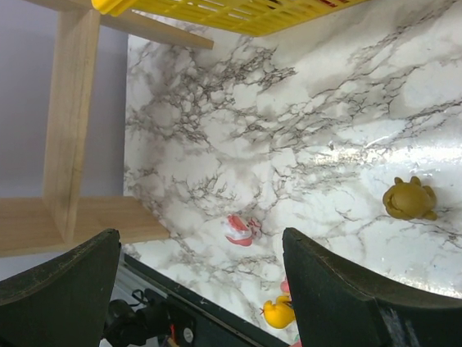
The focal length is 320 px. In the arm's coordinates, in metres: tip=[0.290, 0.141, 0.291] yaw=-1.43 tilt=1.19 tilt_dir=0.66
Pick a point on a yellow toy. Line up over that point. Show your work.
Yellow toy: pixel (408, 201)
Going straight down, the gripper lands at: (404, 221)
Error right in the picture ~ 0.008 m
Error up in the picture ~ 0.019 m
Picture right, in the arm's axes = (cos(yaw), sin(yaw)) = (cos(-1.43), sin(-1.43)) = (0.140, -0.990)
Picture up, in the arm's axes = (-sin(yaw), cos(yaw)) = (0.990, 0.140)
Move = error right * picture right + error up * picture up = 0.008 * (0.140, -0.990) + 0.019 * (0.990, 0.140) = (0.020, -0.005) m
Target = tip + move = (0.290, 0.141) + (0.020, -0.005) = (0.310, 0.136) m
Length of the move = sqrt(0.020**2 + (-0.005)**2) = 0.021 m
Lined up already (within 0.02 m)? 0.021 >= 0.02, so no
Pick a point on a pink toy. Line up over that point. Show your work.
Pink toy: pixel (242, 231)
Going straight down, the gripper lands at: (404, 221)
Error right in the picture ~ -0.208 m
Error up in the picture ~ -0.016 m
Picture right, in the arm's axes = (cos(yaw), sin(yaw)) = (cos(-1.43), sin(-1.43)) = (0.140, -0.990)
Picture up, in the arm's axes = (-sin(yaw), cos(yaw)) = (0.990, 0.140)
Move = error right * picture right + error up * picture up = -0.208 * (0.140, -0.990) + (-0.016) * (0.990, 0.140) = (-0.045, 0.204) m
Target = tip + move = (0.290, 0.141) + (-0.045, 0.204) = (0.245, 0.345) m
Length of the move = sqrt((-0.045)**2 + 0.204**2) = 0.209 m
Lined up already (within 0.02 m)? 0.209 >= 0.02, so no
